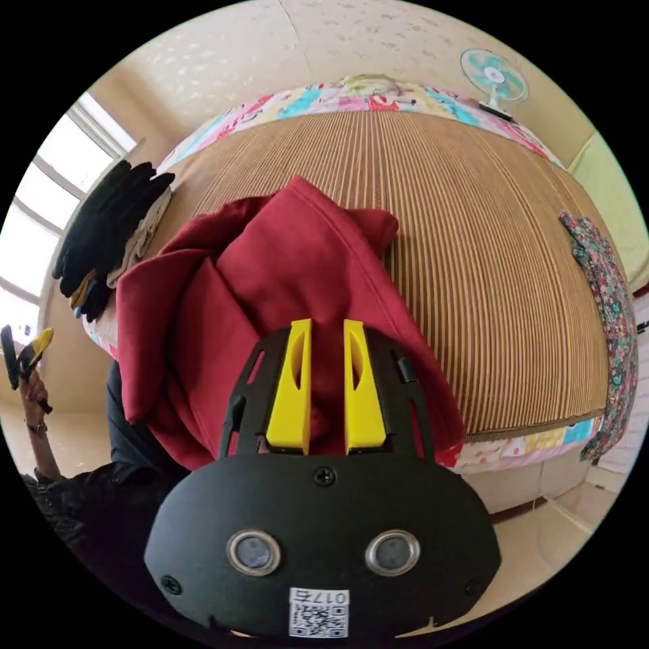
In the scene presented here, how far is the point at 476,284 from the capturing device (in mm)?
176

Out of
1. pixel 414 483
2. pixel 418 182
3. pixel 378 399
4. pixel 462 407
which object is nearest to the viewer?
pixel 414 483

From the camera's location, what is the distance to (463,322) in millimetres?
171

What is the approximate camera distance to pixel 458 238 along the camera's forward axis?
0.631ft

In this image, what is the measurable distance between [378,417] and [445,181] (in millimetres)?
369

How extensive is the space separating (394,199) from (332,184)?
106 mm

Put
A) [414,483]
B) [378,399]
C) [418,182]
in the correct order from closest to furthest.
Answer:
[414,483] < [378,399] < [418,182]

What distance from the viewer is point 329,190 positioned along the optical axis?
254 millimetres

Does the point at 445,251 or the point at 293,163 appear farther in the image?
the point at 293,163

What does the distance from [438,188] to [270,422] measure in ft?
1.192

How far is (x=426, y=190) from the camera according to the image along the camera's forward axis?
22.0 centimetres

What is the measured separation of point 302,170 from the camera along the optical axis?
285 mm

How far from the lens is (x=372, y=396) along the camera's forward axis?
0.245ft

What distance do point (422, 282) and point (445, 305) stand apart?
0.118 ft

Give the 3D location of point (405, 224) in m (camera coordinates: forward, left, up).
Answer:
(0.212, -0.105, 0.140)

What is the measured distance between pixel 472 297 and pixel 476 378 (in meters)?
0.090

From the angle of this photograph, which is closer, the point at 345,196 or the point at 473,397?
the point at 473,397

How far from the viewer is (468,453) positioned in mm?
142

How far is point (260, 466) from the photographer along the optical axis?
46 millimetres

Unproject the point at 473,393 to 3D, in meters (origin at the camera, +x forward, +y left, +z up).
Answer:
(0.153, -0.152, -0.063)

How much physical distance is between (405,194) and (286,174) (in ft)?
0.742

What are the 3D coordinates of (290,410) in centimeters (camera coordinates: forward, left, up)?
(7.0, 1.4, -3.0)

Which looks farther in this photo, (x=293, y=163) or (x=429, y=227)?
(x=293, y=163)
